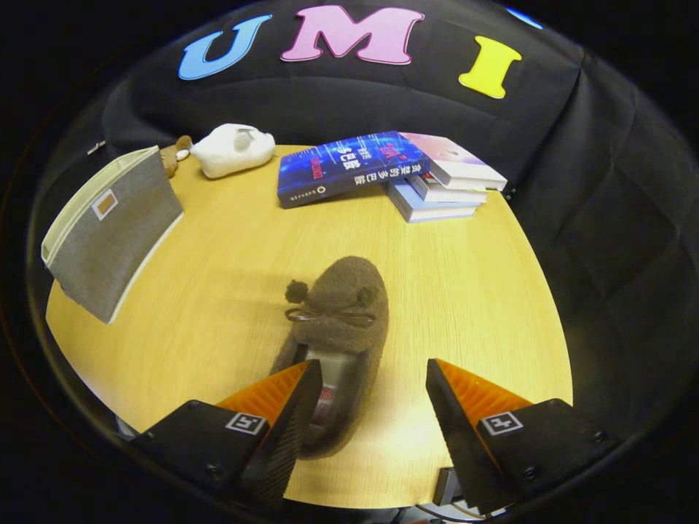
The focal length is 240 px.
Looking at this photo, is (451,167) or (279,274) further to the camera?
(451,167)

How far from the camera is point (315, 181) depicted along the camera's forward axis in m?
0.368

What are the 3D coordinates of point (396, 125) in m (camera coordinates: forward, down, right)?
(0.589, -0.466, 0.123)

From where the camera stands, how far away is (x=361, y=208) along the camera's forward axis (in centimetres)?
40.3

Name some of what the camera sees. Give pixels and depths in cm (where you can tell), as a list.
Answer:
- white soft toy (232,149): 39.9 cm
- round wooden desk (459,291): 29.7 cm
- gray storage box (108,232)
- fuzzy brown shoe (341,320): 19.6 cm

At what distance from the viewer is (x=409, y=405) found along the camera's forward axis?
20.3cm

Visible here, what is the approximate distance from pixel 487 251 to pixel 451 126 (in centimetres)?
51.7

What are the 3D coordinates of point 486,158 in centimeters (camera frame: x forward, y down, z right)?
(65.9, -42.6, 45.8)

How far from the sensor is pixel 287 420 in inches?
3.00

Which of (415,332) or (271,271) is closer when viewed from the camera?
(415,332)

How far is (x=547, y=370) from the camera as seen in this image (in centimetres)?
21.0

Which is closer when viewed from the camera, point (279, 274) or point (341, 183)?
point (279, 274)

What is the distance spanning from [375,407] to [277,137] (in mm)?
785

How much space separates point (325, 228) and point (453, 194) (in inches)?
9.24

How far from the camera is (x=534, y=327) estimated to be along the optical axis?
0.254 m

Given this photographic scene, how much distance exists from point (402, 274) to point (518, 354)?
20.5cm

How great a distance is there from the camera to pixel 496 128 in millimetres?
546

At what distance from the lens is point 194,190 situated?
0.431 m
